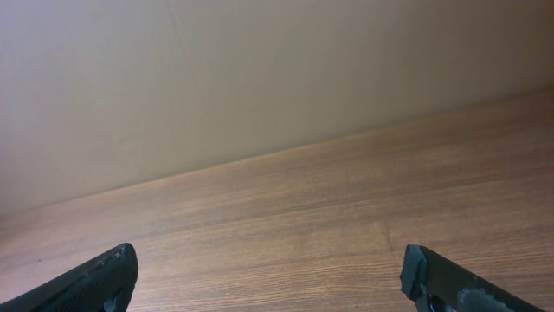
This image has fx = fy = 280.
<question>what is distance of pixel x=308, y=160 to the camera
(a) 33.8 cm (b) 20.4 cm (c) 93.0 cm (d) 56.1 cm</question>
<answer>(d) 56.1 cm</answer>
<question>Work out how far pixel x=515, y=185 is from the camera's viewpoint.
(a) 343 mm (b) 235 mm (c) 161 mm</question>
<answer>(a) 343 mm</answer>
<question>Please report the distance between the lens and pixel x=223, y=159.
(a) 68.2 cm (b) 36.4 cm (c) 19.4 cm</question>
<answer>(a) 68.2 cm</answer>
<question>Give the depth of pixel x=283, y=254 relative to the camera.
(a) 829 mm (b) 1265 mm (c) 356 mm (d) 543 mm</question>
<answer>(c) 356 mm</answer>
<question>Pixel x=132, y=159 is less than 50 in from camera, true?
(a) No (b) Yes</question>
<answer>(b) Yes</answer>
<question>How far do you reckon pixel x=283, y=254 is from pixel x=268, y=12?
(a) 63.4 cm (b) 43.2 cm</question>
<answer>(b) 43.2 cm</answer>
